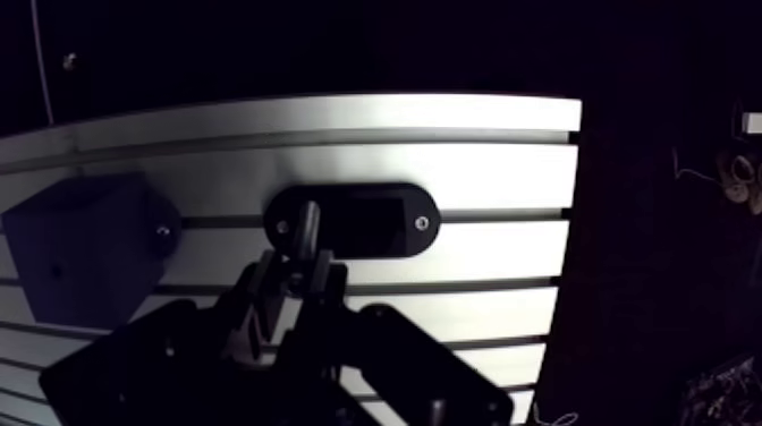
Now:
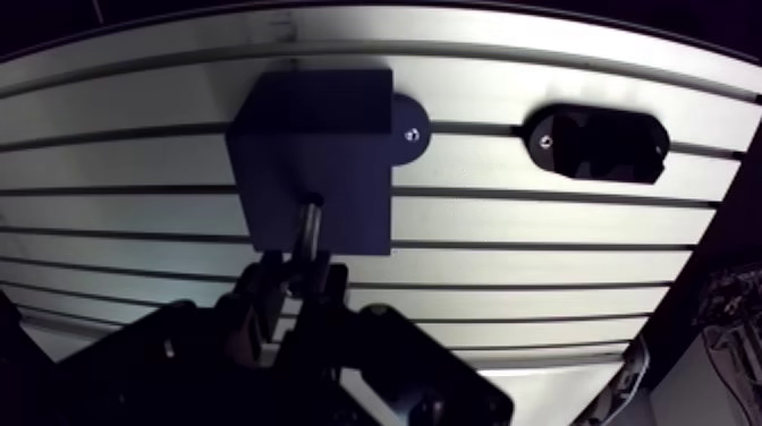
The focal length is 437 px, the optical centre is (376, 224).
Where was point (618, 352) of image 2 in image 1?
out of view
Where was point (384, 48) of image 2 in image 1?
[137, 151]
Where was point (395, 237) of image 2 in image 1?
hidden
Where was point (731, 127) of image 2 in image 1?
[540, 179]
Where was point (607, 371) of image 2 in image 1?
out of view
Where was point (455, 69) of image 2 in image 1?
[191, 165]
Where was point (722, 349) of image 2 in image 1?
out of view
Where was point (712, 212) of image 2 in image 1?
[554, 290]
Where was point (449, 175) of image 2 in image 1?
[213, 272]
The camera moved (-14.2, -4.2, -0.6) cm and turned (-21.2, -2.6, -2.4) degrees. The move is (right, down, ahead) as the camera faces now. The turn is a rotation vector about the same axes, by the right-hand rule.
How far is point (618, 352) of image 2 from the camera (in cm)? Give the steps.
In image 1: out of view, so can't triangulate
Depth by eye ≈ 43.0 cm
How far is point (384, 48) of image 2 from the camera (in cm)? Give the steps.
In image 1: (137, 151)
Lens distortion: too large to triangulate
Depth by eye ≈ 22.5 cm
